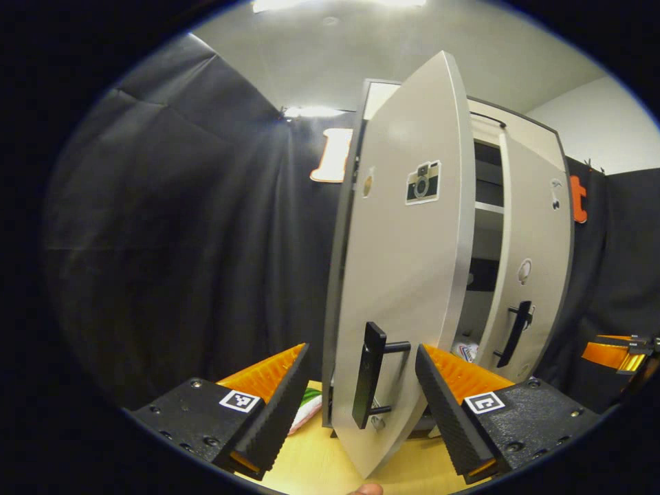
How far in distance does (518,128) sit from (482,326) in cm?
70.7

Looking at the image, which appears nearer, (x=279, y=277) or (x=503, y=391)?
(x=503, y=391)

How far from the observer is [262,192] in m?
0.836

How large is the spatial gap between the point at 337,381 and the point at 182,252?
0.541 meters

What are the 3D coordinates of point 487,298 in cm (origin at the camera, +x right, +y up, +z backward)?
(50.9, -19.2, -56.7)

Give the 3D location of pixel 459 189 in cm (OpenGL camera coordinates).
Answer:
(7.9, 4.2, -11.5)

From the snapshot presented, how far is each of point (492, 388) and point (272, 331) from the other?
0.930m

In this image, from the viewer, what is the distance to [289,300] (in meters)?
0.894

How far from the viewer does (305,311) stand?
88.0cm

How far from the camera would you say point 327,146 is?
0.811 m

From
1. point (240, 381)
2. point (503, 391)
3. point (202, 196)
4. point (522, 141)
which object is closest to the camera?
point (503, 391)

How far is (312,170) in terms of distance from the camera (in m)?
0.874

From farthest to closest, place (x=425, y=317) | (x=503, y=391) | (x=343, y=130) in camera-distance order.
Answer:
(x=343, y=130)
(x=425, y=317)
(x=503, y=391)

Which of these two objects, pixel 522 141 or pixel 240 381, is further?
pixel 522 141

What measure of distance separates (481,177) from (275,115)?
0.834 metres

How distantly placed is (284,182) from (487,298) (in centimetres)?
93.0

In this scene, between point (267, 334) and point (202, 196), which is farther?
point (267, 334)

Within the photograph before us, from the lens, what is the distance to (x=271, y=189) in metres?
0.873

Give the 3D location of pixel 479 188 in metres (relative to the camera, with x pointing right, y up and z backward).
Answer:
(0.487, 0.230, -0.584)

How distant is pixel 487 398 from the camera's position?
52mm

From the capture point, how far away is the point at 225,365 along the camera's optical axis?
70.3cm

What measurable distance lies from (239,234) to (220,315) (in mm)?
353

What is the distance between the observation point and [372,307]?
0.768 ft
